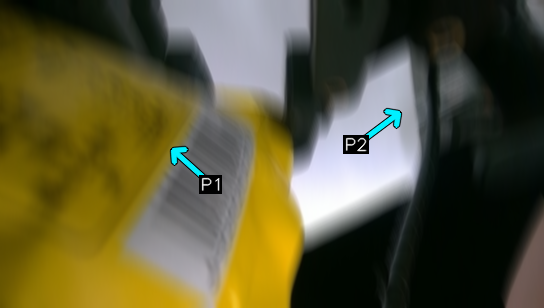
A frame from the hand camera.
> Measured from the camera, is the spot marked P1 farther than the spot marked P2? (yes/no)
no
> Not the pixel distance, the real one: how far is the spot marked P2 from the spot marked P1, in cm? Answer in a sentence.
Going straight from the spot marked P2 to the spot marked P1 covers 29.4 cm.
